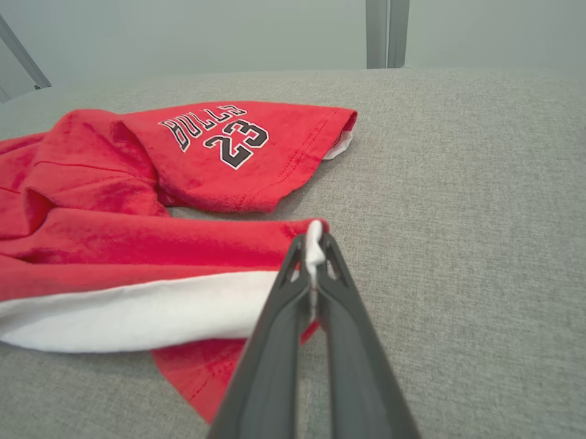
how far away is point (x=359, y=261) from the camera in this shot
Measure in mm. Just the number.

156

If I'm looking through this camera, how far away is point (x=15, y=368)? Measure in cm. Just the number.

15.7

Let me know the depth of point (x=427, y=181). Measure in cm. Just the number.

18.2

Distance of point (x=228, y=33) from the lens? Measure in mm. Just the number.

633

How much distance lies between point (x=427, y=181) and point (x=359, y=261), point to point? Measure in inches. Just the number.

2.8

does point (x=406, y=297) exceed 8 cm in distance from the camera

Yes.

